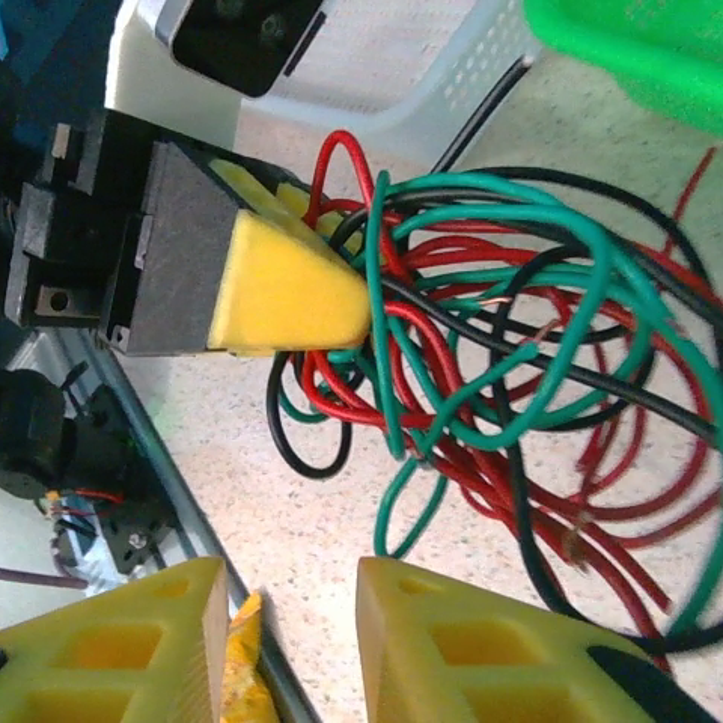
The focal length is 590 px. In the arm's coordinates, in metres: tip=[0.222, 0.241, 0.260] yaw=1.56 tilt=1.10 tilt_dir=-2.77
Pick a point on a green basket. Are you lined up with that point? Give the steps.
Green basket: pixel (680, 71)
Spot straight below the gripper: (612, 655)
Offset right in the picture ≈ 0.101 m
Offset up in the picture ≈ 0.214 m
Picture right, in the arm's axes = (cos(yaw), sin(yaw)) = (cos(1.56), sin(1.56)) = (0.011, 1.000)
Picture up, in the arm's axes = (-sin(yaw), cos(yaw)) = (-1.000, 0.011)
Move = offset right · picture right + offset up · picture up = 0.101 · (0.011, 1.000) + 0.214 · (-1.000, 0.011) = (-0.213, 0.103) m
Goal = tip + move = (0.222, 0.241) + (-0.213, 0.103) = (0.009, 0.344) m
Distance to move = √((-0.213)² + 0.103²) = 0.237 m
Lined up (within 0.02 m)? 0.237 ≥ 0.02, so no
